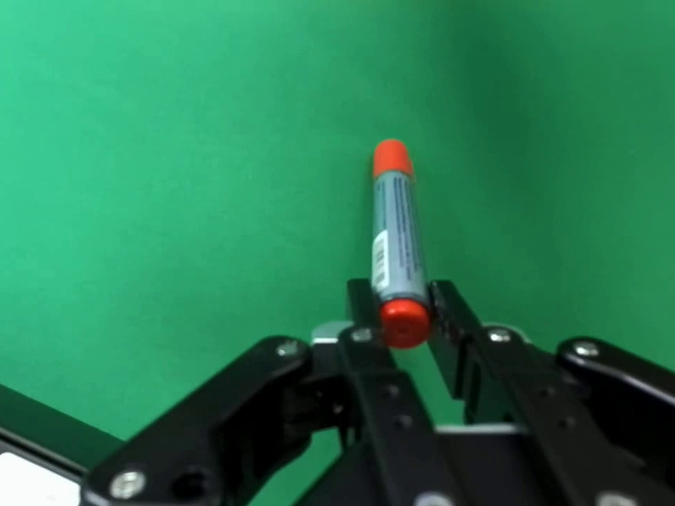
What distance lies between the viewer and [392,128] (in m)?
0.266

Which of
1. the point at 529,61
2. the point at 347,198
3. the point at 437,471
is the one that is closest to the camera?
the point at 437,471

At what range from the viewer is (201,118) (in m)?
0.250

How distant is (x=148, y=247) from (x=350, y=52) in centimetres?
14.6

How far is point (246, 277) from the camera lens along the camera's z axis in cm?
23.2

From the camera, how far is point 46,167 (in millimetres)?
231

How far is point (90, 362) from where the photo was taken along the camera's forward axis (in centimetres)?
21.2

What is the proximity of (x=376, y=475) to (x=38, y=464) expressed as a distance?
113 mm

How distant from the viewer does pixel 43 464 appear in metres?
0.141

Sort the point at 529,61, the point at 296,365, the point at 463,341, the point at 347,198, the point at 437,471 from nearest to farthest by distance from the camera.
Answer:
the point at 437,471 < the point at 296,365 < the point at 463,341 < the point at 347,198 < the point at 529,61

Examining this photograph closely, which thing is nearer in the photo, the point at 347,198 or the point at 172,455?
the point at 172,455

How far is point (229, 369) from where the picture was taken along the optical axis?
0.112 metres

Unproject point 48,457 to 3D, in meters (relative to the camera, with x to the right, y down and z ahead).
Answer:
(-0.083, 0.058, 0.143)

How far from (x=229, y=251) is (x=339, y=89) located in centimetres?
10.3

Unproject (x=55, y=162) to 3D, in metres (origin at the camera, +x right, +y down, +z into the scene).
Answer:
(-0.130, -0.042, 0.232)

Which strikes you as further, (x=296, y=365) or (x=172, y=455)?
(x=296, y=365)

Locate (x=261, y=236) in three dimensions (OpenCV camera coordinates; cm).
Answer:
(-3.5, -0.8, 23.9)

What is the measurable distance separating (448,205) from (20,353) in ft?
0.671

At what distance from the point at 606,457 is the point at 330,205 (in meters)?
0.182

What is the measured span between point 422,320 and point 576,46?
0.739 ft

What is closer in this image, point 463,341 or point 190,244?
point 463,341

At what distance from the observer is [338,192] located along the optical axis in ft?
0.823

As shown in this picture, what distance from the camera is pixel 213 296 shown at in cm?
22.8
